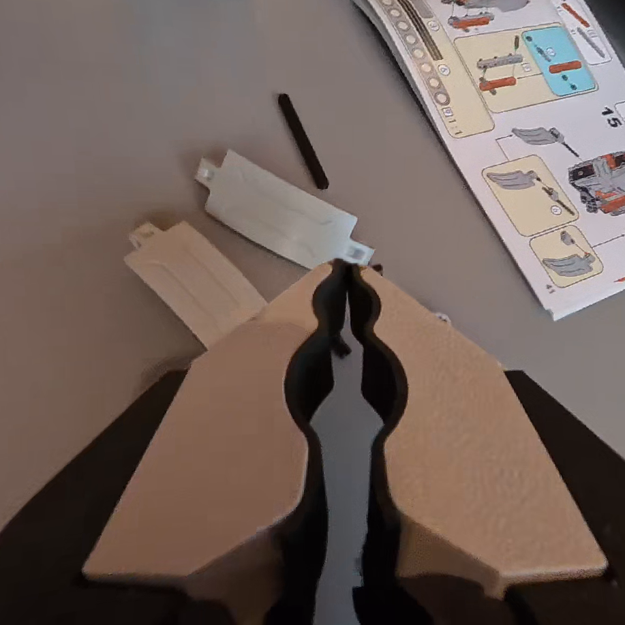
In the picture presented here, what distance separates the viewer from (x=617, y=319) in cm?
21.1

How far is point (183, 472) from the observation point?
0.079m

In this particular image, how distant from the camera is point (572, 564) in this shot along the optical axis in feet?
0.205

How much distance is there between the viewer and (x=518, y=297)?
0.685 ft

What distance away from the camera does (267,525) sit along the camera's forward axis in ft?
0.230

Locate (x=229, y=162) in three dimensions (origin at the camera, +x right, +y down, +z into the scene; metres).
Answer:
(-0.028, -0.052, 0.196)

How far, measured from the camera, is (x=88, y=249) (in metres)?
0.191

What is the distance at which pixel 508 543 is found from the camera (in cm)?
6.6

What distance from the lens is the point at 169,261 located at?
7.02 inches

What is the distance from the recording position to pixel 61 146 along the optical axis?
0.206 meters
